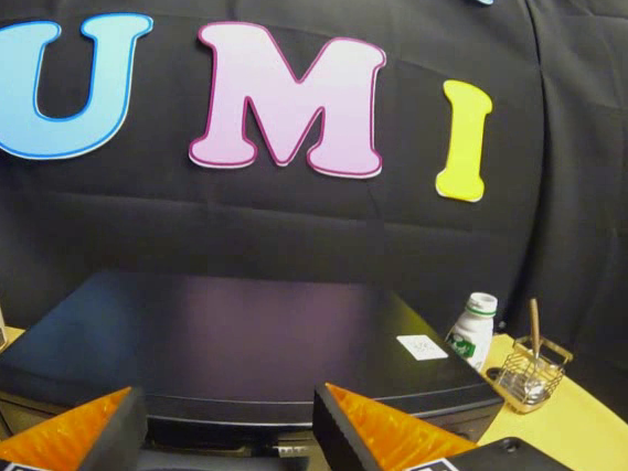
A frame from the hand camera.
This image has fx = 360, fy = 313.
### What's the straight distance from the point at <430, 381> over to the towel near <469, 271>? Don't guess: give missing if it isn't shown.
missing

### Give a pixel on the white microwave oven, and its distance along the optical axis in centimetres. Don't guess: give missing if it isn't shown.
missing

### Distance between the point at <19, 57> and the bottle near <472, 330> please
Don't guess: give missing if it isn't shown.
86.4 cm.

